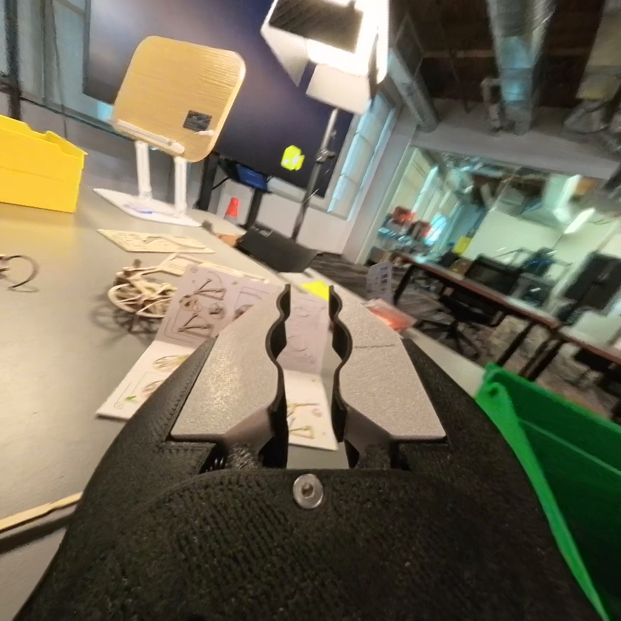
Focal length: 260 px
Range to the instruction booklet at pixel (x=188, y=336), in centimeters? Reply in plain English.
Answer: In camera coordinates, the instruction booklet at pixel (x=188, y=336) has a depth of 24.8 cm.
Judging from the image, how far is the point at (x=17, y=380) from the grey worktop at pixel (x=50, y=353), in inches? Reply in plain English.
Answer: The direct distance between the point at (x=17, y=380) and the grey worktop at pixel (x=50, y=353) works out to 1.1 in.
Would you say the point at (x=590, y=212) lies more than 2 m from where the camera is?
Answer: Yes
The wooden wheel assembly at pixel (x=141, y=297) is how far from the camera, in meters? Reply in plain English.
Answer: Relative to the camera, the wooden wheel assembly at pixel (x=141, y=297) sits at a depth of 0.260 m.
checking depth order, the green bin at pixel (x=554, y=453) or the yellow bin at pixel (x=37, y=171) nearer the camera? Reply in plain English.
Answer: Depth-wise, of the green bin at pixel (x=554, y=453) and the yellow bin at pixel (x=37, y=171), the nearer is the green bin.
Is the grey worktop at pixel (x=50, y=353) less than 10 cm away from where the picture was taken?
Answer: No
